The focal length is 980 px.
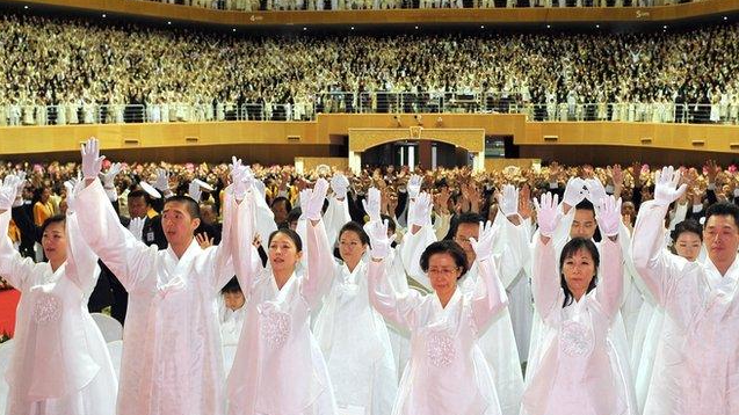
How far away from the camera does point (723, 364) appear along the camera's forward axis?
5.15 metres

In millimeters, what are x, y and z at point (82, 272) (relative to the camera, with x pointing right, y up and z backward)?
(-1659, -382, -5762)

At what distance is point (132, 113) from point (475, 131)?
1057 centimetres

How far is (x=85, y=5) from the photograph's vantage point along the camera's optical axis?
31.7 metres

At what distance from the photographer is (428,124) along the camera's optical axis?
30.6 metres

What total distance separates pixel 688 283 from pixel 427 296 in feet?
4.65

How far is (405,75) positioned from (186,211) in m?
29.7

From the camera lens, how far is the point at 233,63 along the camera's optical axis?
36082 millimetres

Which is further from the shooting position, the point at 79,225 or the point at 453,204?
the point at 453,204

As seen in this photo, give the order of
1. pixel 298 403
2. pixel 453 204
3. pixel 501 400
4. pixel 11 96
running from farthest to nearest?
pixel 11 96 → pixel 453 204 → pixel 501 400 → pixel 298 403

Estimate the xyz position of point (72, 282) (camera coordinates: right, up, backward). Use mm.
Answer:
(-1730, -439, -5798)

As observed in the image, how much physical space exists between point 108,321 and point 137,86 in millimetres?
26710

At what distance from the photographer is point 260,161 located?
3443 cm

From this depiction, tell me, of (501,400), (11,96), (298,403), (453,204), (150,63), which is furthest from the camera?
(150,63)

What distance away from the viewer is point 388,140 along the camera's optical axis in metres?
30.5

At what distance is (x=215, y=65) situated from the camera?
35.7 meters

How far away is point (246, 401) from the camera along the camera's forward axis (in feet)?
17.6

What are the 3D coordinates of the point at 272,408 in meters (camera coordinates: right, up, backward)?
(-0.52, -1.08, -5.26)

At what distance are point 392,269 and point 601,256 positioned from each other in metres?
2.84

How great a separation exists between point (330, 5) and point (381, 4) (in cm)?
186

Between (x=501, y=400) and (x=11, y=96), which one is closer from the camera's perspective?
(x=501, y=400)

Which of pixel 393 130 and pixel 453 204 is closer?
pixel 453 204

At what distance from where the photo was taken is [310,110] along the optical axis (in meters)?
32.9
